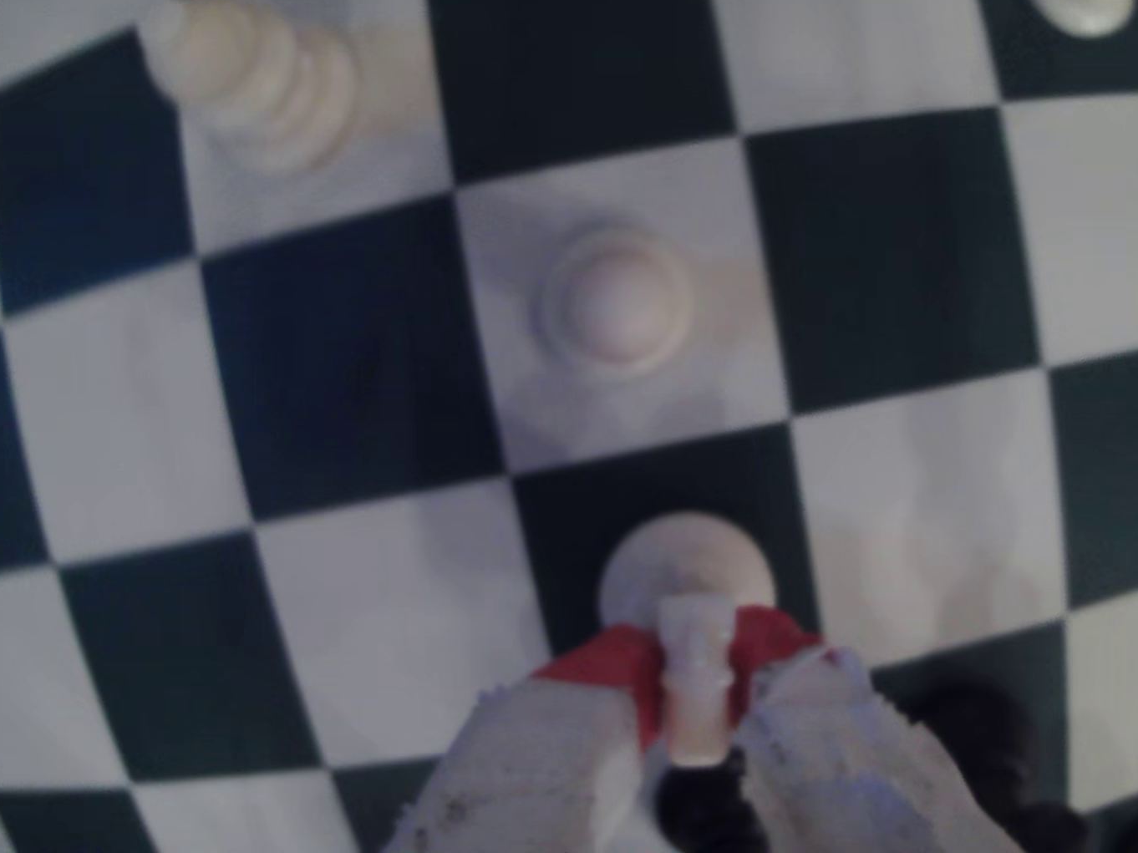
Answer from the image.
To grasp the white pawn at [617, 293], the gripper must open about 1.7 cm.
